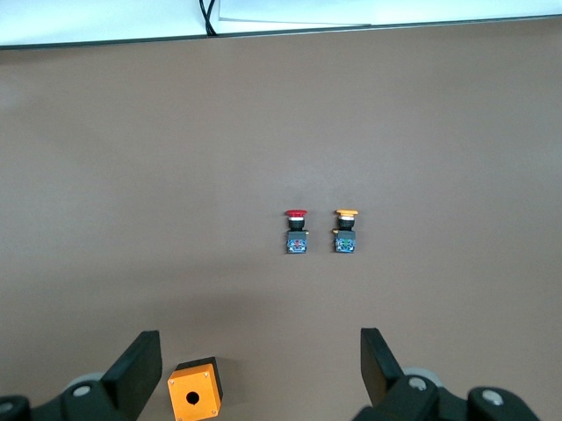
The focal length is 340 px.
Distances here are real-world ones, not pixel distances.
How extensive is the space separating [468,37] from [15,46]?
0.85 m

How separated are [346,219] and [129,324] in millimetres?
444

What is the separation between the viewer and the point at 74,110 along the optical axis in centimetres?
62.8

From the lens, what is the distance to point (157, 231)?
2.064ft

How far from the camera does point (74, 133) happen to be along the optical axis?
627 millimetres

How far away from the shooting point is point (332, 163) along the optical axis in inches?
25.13

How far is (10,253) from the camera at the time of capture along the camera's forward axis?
0.62 meters

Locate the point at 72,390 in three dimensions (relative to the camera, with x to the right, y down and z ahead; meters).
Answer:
(-0.064, 0.055, 0.103)

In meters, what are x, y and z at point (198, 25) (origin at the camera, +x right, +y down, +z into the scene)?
(-0.160, -0.350, 0.634)

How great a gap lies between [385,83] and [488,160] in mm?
248

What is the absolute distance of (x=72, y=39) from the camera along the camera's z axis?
63.2 cm

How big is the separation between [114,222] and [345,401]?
54.6 centimetres

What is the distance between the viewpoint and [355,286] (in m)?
0.64

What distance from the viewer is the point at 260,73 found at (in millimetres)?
637

